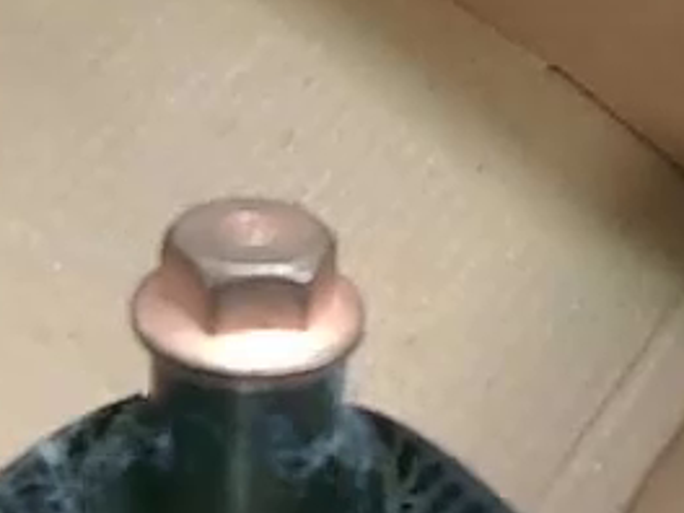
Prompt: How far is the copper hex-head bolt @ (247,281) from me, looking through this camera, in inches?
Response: 3.6 inches.

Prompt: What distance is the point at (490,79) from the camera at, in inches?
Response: 7.7 inches.

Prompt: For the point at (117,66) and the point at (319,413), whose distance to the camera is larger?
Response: The point at (117,66).

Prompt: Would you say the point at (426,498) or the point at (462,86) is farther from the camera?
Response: The point at (462,86).

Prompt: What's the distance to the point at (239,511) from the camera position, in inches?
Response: 4.0 inches.

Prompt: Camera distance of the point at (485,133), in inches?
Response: 7.6 inches.

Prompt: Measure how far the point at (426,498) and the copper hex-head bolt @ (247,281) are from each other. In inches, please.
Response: 1.1 inches.

